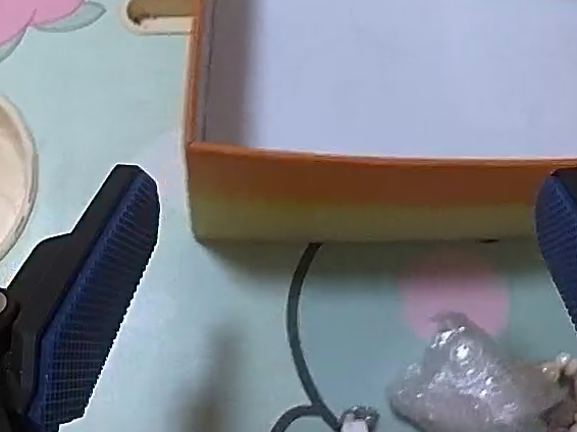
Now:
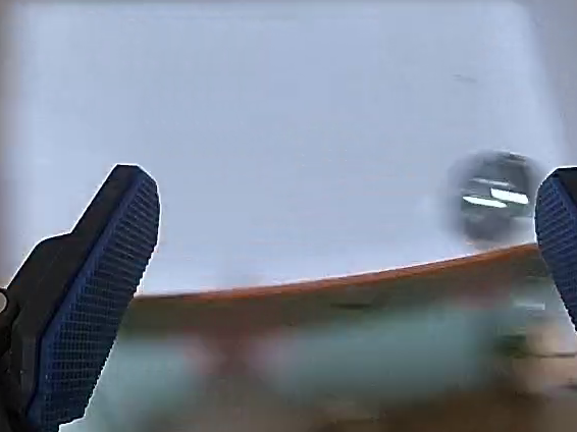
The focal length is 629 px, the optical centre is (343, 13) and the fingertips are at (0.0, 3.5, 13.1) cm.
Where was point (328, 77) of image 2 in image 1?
[530, 55]
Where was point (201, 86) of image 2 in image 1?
[422, 52]
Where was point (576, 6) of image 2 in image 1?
out of view
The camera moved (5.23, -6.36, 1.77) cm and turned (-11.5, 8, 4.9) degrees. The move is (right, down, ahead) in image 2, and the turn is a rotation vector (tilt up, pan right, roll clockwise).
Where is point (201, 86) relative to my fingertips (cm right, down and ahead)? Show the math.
Match in image 1: (422, 52)
Lens distortion: small
With the camera's turn undone = (422, 52) rotated by (11.5, -8, -4.9) degrees = (331, -78)
Shift in y = -78 - 86 = -164 px
Pixels from centre = -78 - 13 = -91 px
Depth = (focal length × move down - pixels from centre × move ahead) / shift = (629 × (-6.36) - (-91) × 1.77) / (-164) = (-4000.44 - (-161.07)) / (-164) = -3839.37 / (-164) = 23.4 cm
Right of the camera = (x - centre x) × depth / focal length = (201 - 343) × 23.4 / 629 = -5.3 cm
Down from the camera = (y - centre y) × depth / focal length = (86 - 13) × 23.4 / 629 = 2.7 cm
From the fingertips = (right, down, depth) - fingertips = (-5.3, 2.7, 23.4) - (0.0, 3.5, 13.1) = (-5.3, -0.8, 10.3) cm
Would the fingertips close on that exact spot? no
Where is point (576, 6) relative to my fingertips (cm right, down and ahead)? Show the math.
Match in image 1: out of view, so can't triangulate
Depth ≈ 26.4 cm
Right of the camera ≈ 10.3 cm
Down from the camera ≈ -0.3 cm
From the fingertips = (right, down, depth) - fingertips = (10.3, -0.3, 26.4) - (0.0, 3.5, 13.1) = (10.3, -3.8, 13.3) cm
Would the fingertips close on that exact spot? no
